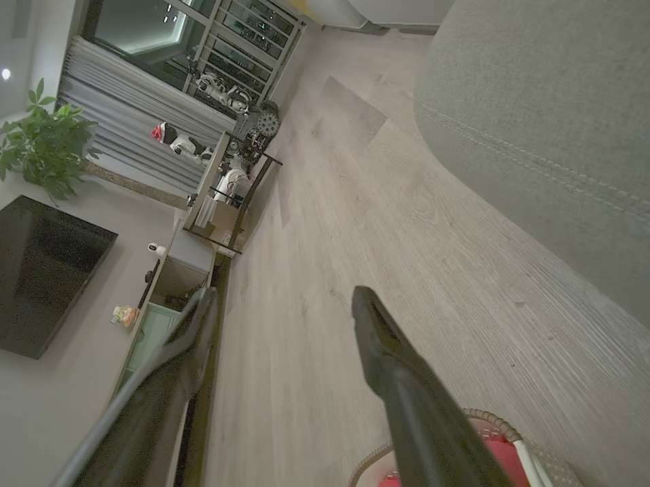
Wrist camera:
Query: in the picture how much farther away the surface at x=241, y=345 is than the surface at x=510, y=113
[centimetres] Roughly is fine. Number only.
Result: 141
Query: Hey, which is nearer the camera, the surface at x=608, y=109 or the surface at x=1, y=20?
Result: surface at x=608, y=109
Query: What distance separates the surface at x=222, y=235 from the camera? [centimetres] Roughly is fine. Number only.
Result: 243
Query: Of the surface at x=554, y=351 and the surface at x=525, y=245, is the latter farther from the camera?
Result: Yes
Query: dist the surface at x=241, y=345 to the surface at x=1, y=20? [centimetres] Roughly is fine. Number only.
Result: 344
